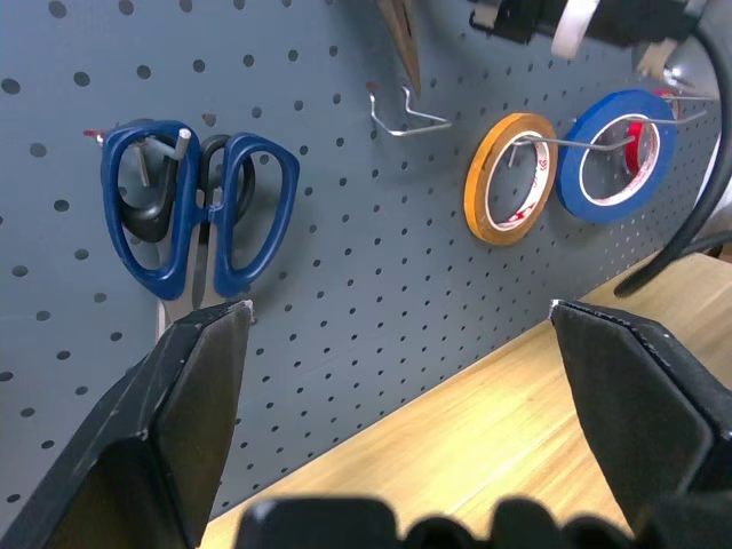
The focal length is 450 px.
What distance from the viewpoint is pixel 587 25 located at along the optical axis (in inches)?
6.93

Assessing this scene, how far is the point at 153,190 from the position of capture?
0.206 m

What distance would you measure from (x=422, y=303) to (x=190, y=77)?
0.232m

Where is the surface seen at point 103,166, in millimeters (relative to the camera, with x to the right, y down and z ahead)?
(-100, -43, 172)

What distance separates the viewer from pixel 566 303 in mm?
105

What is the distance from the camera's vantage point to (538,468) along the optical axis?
1.152 feet

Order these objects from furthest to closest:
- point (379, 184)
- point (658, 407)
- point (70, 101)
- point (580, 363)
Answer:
1. point (379, 184)
2. point (70, 101)
3. point (580, 363)
4. point (658, 407)

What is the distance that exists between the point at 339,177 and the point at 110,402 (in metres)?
0.217

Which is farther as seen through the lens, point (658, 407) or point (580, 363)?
point (580, 363)

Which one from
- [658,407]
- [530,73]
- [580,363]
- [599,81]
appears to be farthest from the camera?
[599,81]

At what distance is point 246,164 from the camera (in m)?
0.207

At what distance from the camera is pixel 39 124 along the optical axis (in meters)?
0.178

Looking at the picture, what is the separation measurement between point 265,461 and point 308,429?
38mm

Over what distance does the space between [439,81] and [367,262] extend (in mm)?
124

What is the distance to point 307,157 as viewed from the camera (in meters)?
0.249

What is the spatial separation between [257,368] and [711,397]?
0.263 meters

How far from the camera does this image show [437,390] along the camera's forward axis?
0.421 metres

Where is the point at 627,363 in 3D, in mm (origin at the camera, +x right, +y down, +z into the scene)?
(46, 15, 79)

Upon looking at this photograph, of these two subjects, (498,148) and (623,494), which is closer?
(623,494)

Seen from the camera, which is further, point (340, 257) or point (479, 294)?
point (479, 294)

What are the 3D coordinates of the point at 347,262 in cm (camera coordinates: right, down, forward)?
(-1.2, -1.0, 29.9)

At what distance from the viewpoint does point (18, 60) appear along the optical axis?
0.167 m

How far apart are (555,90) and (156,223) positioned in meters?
0.308
